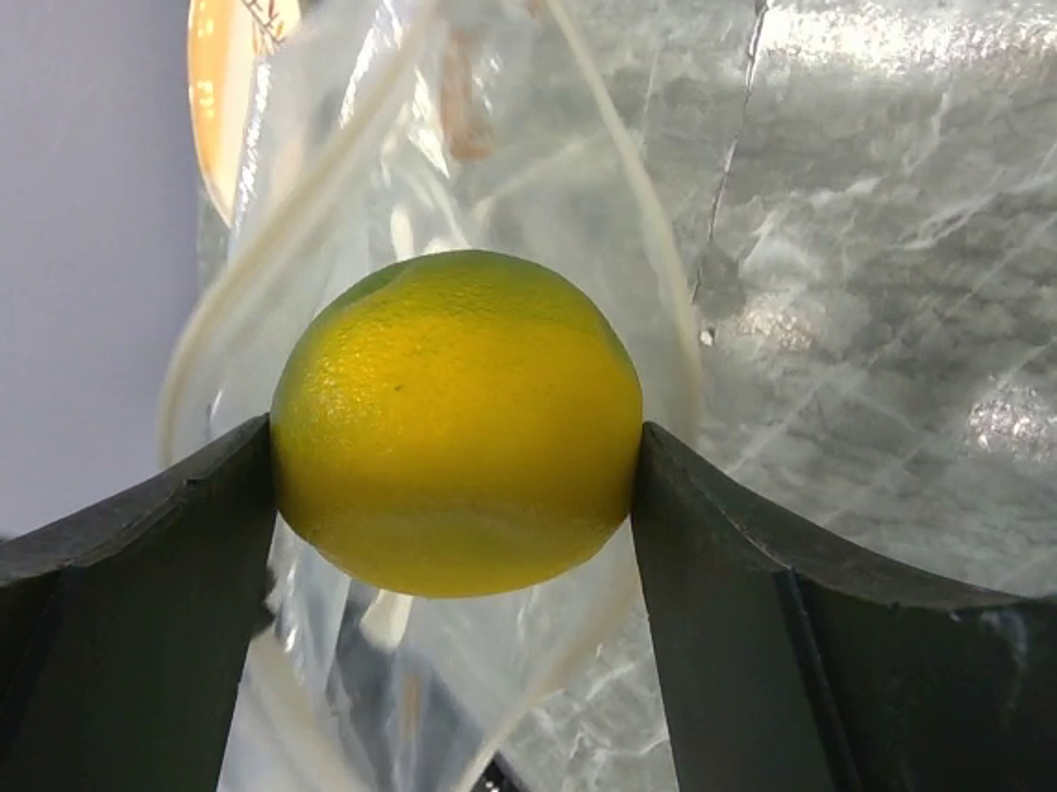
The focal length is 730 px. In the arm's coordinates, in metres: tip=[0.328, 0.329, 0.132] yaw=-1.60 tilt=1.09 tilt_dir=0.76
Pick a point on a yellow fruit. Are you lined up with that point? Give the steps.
Yellow fruit: at (458, 402)
Going straight down, the gripper lands at: (777, 364)
Gap right in the picture ≈ 0.025 m, after correcting for the viewing angle (in raw pixels, the point is left of the landing spot)
Gap up in the picture ≈ 0.016 m, after correcting for the viewing angle (in raw pixels, the point is below the landing spot)
Picture right, in the arm's axes = (cos(yaw), sin(yaw)) = (cos(-1.60), sin(-1.60)) = (-0.029, -1.000)
Picture up, in the arm's axes = (-sin(yaw), cos(yaw)) = (1.000, -0.029)
Move = gap right × picture right + gap up × picture up = 0.025 × (-0.029, -1.000) + 0.016 × (1.000, -0.029) = (0.015, -0.025) m
Target = tip + move = (0.328, 0.329) + (0.015, -0.025) = (0.343, 0.304) m
Distance to move = √(0.015² + (-0.025)²) = 0.029 m
Lined up (within 0.02 m)? 0.029 ≥ 0.02, so no
